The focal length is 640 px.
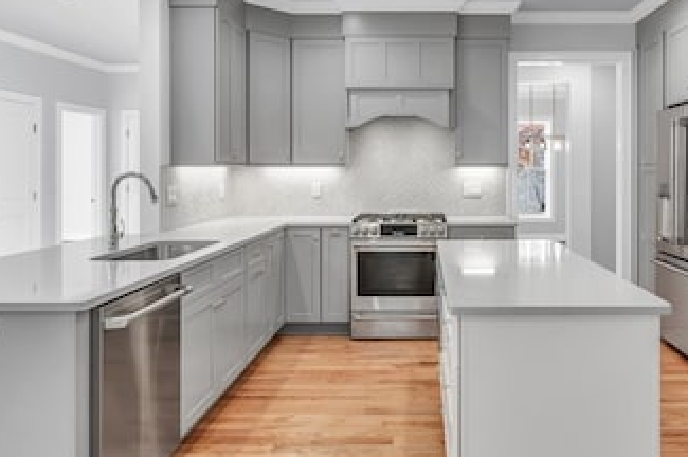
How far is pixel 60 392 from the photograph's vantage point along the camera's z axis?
6.96ft

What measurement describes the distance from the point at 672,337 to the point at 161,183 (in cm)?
365

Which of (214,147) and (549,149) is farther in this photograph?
(549,149)

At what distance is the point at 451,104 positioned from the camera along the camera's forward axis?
16.8ft

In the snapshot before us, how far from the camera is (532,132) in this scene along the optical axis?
7.44 metres

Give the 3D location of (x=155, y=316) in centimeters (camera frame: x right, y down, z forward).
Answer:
(-72, 33, 264)

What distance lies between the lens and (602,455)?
1.83 meters

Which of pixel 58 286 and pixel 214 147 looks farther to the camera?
pixel 214 147

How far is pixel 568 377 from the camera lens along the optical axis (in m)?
1.84

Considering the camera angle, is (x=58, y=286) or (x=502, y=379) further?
(x=58, y=286)

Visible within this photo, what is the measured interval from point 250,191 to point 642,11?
11.9 feet

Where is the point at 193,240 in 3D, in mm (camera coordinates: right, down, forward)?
(-826, 55, 3775)

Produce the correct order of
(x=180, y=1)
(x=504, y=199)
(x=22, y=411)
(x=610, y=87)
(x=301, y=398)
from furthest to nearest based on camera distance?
(x=610, y=87) → (x=504, y=199) → (x=180, y=1) → (x=301, y=398) → (x=22, y=411)

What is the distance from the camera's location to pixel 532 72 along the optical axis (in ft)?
22.7

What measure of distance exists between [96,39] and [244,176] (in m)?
2.54

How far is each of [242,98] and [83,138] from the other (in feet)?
13.7

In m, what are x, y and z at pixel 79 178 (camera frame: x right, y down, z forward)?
(-3.25, -0.65, 8.51)

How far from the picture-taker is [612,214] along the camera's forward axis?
22.1ft

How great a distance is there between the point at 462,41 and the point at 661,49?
1.57 metres

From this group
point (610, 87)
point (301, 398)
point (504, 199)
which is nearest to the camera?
point (301, 398)

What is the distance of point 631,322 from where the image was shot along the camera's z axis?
5.91 ft

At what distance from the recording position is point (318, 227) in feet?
16.5

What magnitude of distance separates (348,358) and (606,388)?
2.76 meters
